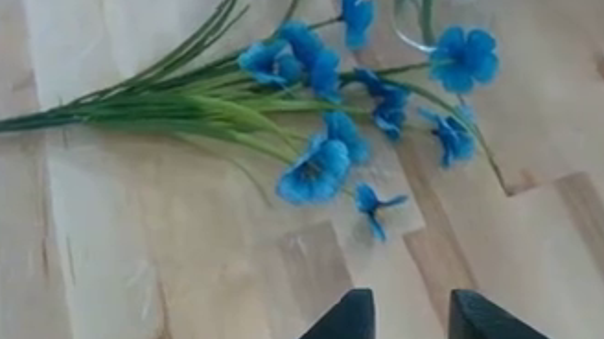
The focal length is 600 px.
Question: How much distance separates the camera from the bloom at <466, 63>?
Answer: I'd say 325 millimeters.

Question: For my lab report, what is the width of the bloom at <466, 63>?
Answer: I'd put it at 36 millimeters.

